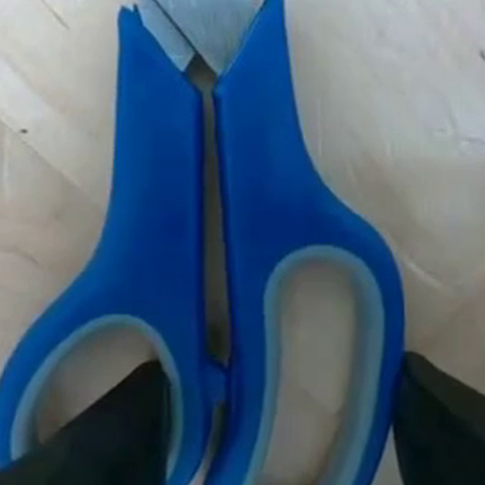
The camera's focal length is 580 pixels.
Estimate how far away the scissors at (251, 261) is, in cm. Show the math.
True size ≈ 4.9 cm
Edge pixels: (107, 215), (402, 311)
Size in the image = √((402 − 107)² + (311 − 215)²) = 310 px
Distance from the camera = focal length × true size / size in the image = 580 × 4.9 / 310 = 9.2 cm
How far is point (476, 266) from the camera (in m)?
0.09
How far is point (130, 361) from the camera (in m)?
0.10
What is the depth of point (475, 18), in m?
0.08
